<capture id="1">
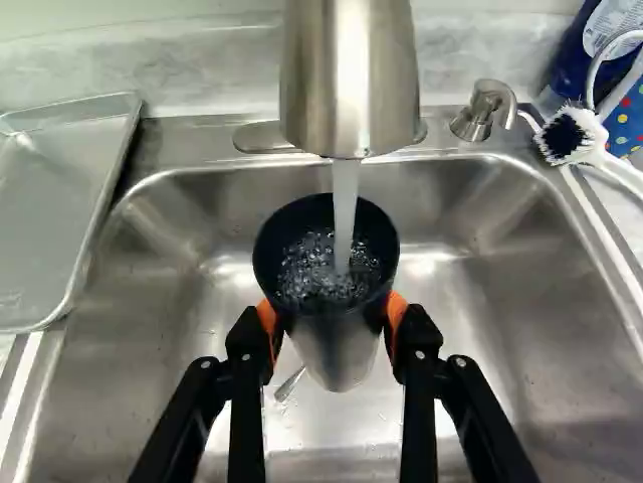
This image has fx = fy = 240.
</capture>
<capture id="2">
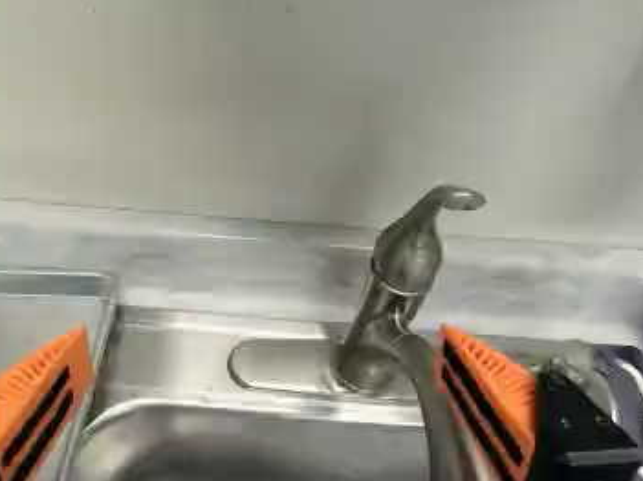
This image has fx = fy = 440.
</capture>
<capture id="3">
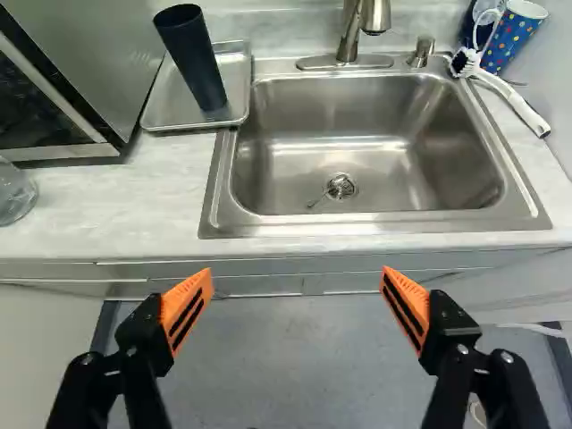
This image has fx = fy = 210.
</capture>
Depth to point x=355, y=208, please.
Roughly 63.1 cm.
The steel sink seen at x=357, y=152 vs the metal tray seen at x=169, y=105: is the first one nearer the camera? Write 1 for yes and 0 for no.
0
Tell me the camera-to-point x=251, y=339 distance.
The depth is 104.9 cm.
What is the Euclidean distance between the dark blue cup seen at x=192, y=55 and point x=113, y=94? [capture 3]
The distance is about 16.6 cm.
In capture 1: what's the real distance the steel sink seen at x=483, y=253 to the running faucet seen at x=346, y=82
Estimated: 43.3 cm.
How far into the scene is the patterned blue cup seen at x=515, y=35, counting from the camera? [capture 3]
Estimated at 44.1 cm.
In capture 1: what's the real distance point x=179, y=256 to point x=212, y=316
I'd say 11.8 cm.
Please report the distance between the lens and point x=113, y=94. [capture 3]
Estimated at 39.2 cm.
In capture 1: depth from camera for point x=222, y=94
34.0 cm, roughly.
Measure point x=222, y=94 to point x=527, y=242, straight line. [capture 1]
That's roughly 47.5 cm.
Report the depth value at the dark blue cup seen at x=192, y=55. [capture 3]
Roughly 39.4 cm from the viewpoint.
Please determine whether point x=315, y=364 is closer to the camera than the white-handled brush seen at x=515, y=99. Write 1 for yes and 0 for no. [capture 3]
0
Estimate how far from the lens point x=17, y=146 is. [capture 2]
That's 36.1 cm.
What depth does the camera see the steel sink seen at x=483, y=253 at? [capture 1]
Depth: 41.4 cm.
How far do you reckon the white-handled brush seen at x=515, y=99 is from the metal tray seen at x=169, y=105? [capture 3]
I'd say 81.8 cm.
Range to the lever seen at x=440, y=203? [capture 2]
Roughly 28.1 cm from the viewpoint.
